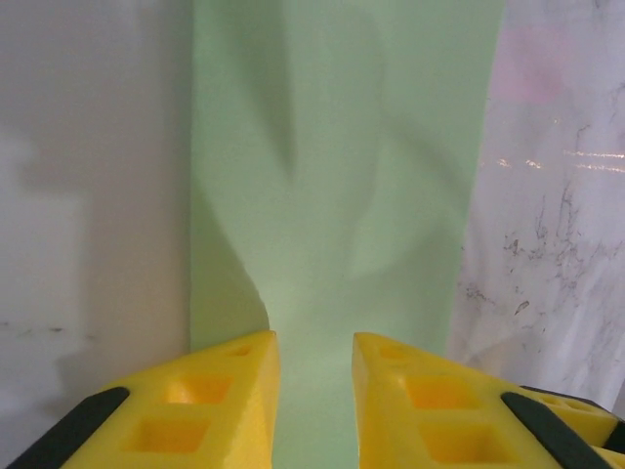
What's the camera's distance to the surface at [189, 317]?
A) 3.0 inches
B) 5.7 inches

A

What is the true 3D distance from the surface at [88, 294] to the surface at [117, 379]?

0.7 inches

Need depth of the surface at [439, 311] from the camera.
A) 3.1 inches
B) 5.5 inches

B

Give me the range from the camera to the surface at [117, 379].
A) 2.8 inches
B) 1.9 inches

A

Of the surface at [508, 278] and the surface at [109, 337], which lies nearer to the camera?
A) the surface at [109, 337]
B) the surface at [508, 278]

A

